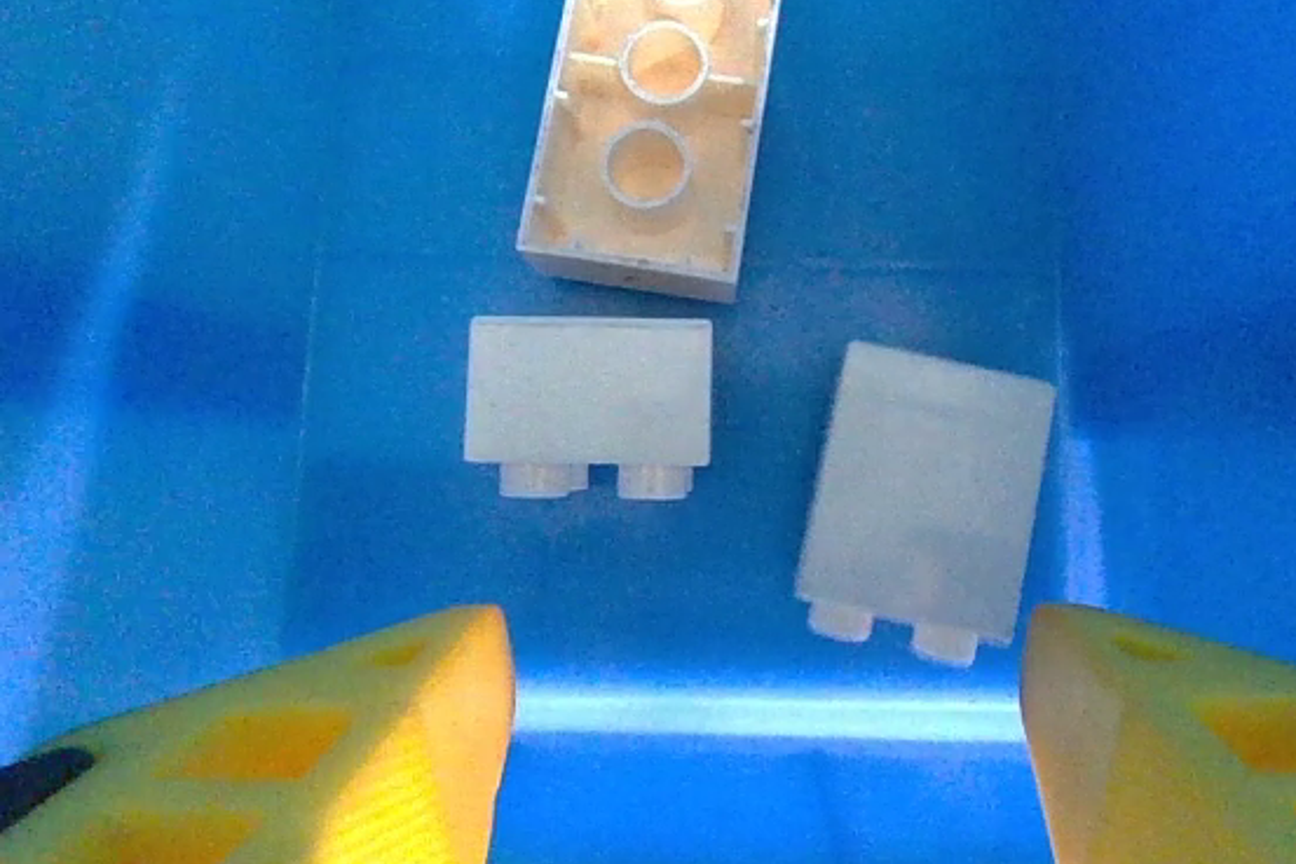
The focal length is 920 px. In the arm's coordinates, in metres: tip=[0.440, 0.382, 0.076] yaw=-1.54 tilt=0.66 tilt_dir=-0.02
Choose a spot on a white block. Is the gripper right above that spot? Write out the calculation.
White block: pixel (933, 450)
Where the gripper would land: (755, 600)
Gap right in the picture ≈ 0.026 m
Gap up in the picture ≈ 0.022 m
Picture right, in the arm's axes = (cos(yaw), sin(yaw)) = (cos(-1.54), sin(-1.54)) = (0.031, -1.000)
Picture up, in the arm's axes = (-sin(yaw), cos(yaw)) = (1.000, 0.031)
Move = gap right × picture right + gap up × picture up = 0.026 × (0.031, -1.000) + 0.022 × (1.000, 0.031) = (0.023, -0.025) m
Goal = tip + move = (0.440, 0.382) + (0.023, -0.025) = (0.463, 0.357) m
Distance to move = √(0.023² + (-0.025)²) = 0.034 m
Lined up (within 0.02 m)? 0.034 ≥ 0.02, so no
